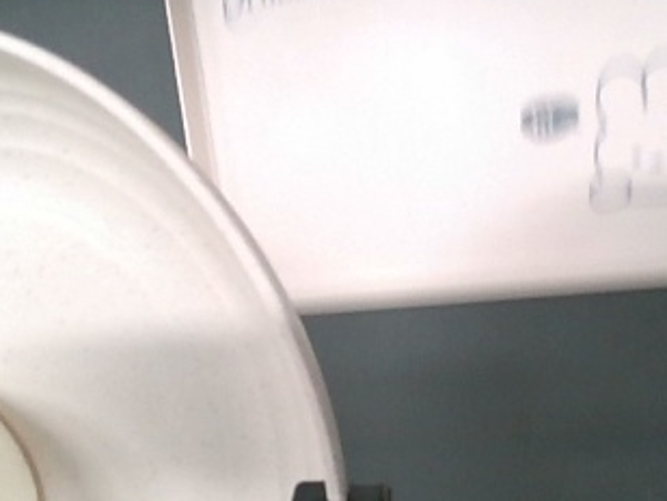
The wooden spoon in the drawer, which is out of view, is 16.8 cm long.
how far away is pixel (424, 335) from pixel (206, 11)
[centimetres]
around 21.4 cm
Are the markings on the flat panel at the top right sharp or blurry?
Blurry
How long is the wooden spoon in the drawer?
The wooden spoon in the drawer is 16.8 cm long.
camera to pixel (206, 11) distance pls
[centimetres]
around 46.4 cm
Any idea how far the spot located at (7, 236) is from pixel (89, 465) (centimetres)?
around 5.7 cm
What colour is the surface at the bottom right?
Dark grey
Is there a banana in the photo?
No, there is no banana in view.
